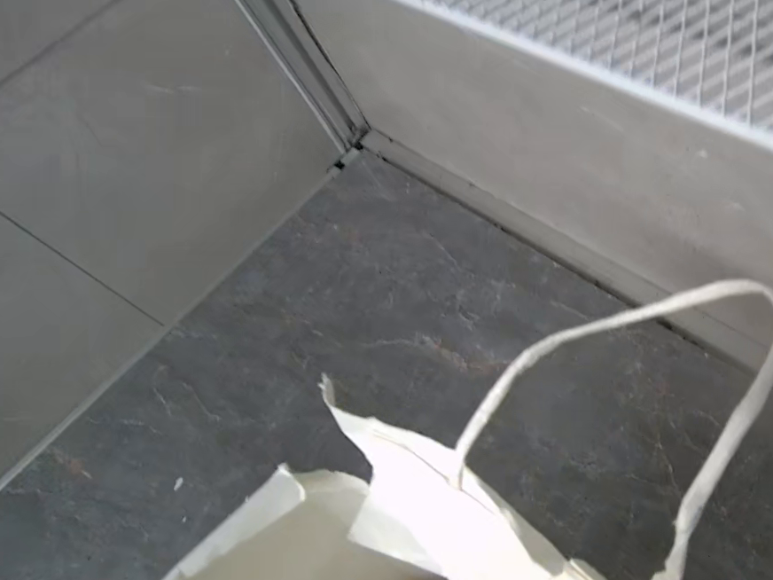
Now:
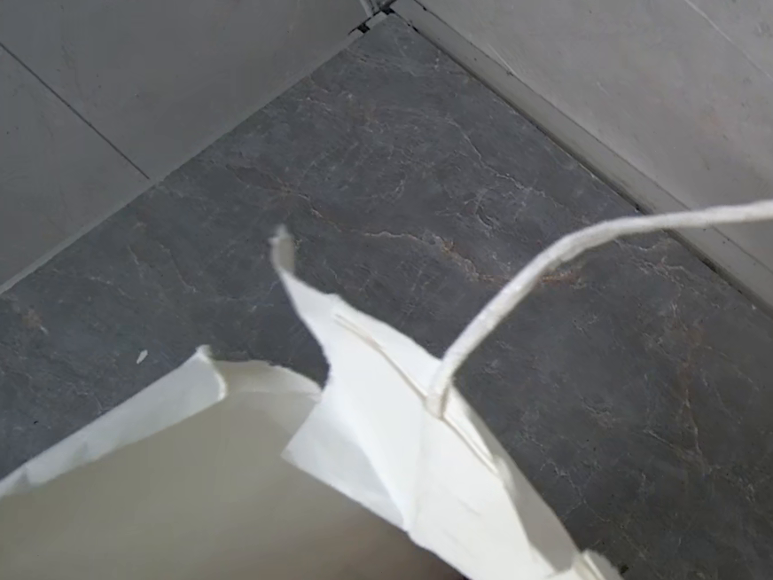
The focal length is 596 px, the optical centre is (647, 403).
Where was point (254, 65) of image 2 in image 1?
[246, 211]
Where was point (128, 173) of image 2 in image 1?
[144, 323]
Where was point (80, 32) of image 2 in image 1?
[97, 211]
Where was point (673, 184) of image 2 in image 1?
[624, 259]
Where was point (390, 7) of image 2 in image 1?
[360, 143]
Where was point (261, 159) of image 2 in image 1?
[263, 293]
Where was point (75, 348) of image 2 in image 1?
[118, 486]
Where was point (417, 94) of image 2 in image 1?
[393, 216]
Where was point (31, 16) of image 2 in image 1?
[56, 206]
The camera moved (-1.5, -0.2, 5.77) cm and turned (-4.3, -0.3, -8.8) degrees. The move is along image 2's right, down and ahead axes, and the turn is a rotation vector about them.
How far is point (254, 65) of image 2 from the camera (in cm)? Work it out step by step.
Match in image 1: (246, 211)
Lens distortion: small, but non-square pixels can throw off triangulation
Estimated depth ≈ 57.4 cm
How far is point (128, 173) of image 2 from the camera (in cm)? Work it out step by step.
Match in image 1: (144, 323)
Lens distortion: small, but non-square pixels can throw off triangulation
Estimated depth ≈ 55.8 cm
